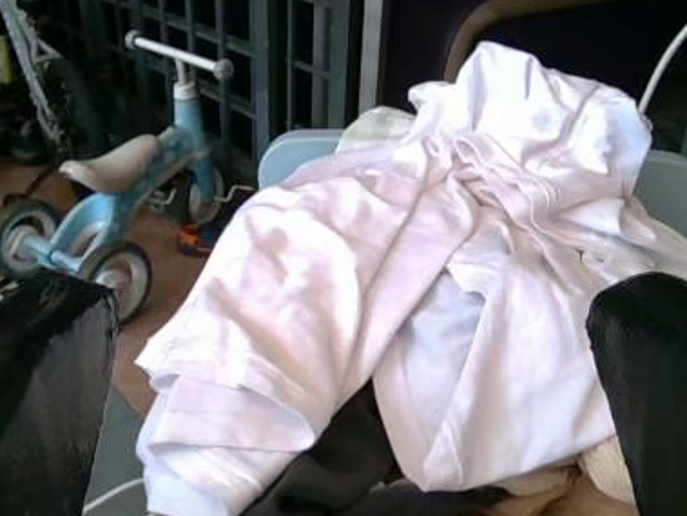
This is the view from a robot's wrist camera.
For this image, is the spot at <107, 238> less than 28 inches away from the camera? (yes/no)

No

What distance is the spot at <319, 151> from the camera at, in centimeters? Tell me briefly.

The spot at <319, 151> has a depth from the camera of 61.1 centimeters.

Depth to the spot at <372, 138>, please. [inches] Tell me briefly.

The z-distance from the camera to the spot at <372, 138> is 22.3 inches.

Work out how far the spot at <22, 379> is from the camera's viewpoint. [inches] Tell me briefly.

The distance from the camera to the spot at <22, 379> is 2.8 inches.

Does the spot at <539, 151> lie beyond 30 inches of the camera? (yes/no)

No

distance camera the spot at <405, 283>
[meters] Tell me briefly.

From the lens, the spot at <405, 283> is about 0.373 meters away.

